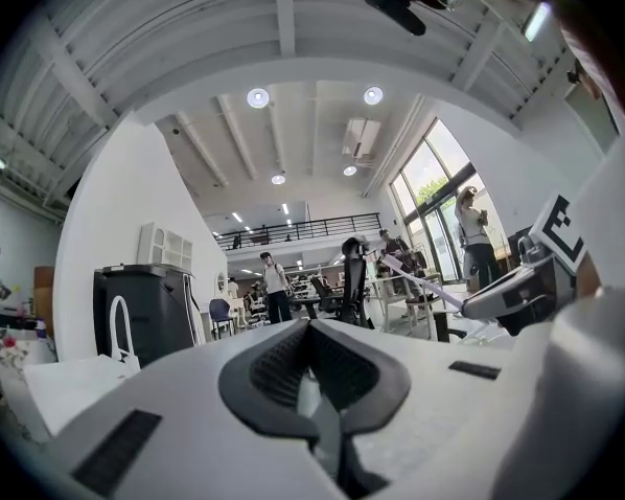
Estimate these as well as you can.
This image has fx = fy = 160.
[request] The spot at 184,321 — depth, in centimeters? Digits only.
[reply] 88.5
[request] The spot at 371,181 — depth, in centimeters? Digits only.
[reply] 624.4
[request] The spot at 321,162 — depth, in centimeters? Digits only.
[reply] 624.4
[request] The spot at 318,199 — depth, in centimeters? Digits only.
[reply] 681.0
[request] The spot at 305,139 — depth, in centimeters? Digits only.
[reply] 513.2
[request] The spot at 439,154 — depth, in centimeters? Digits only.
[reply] 342.4
